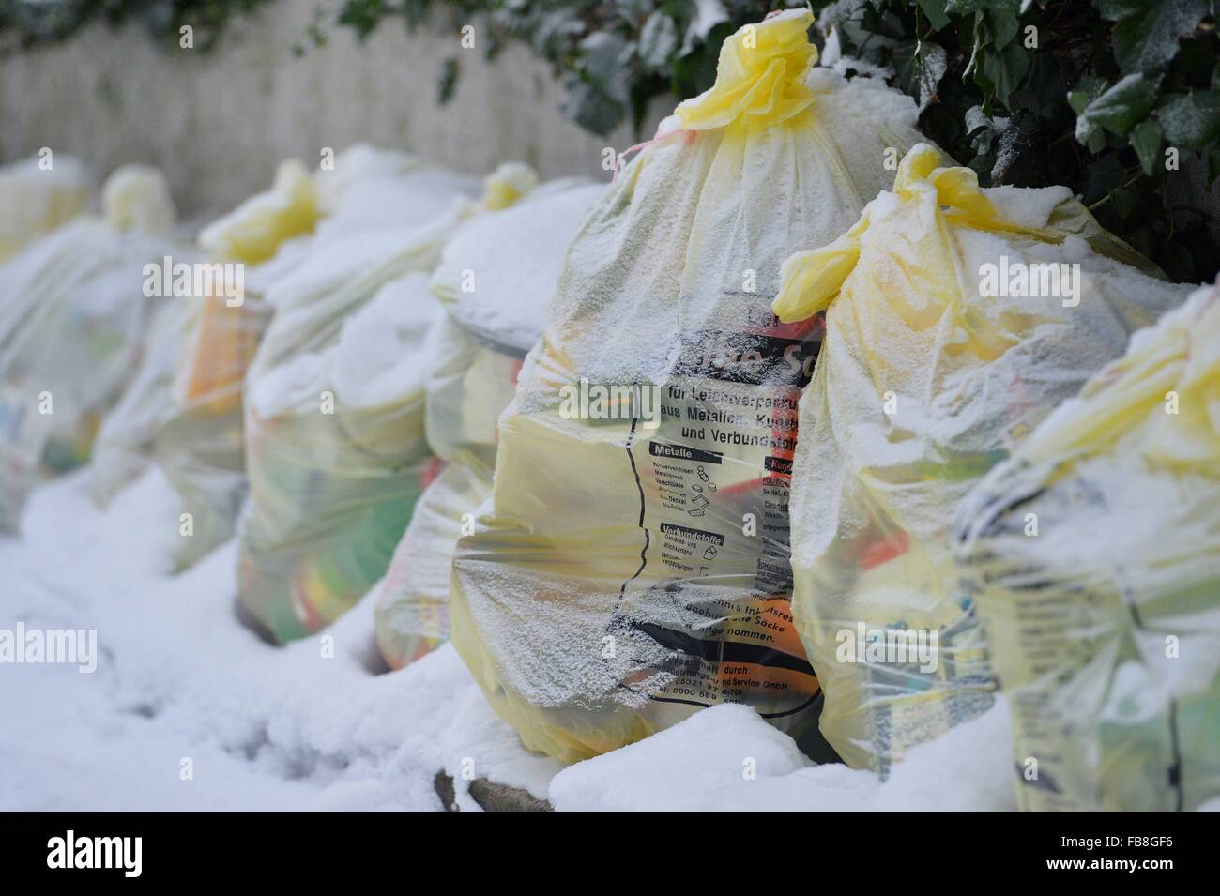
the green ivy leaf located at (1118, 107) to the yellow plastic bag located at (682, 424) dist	47 cm
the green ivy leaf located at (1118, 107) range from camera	172 cm
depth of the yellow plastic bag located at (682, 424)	191 cm
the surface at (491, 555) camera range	203 cm
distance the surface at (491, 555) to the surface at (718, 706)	28 cm
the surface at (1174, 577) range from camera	152 cm
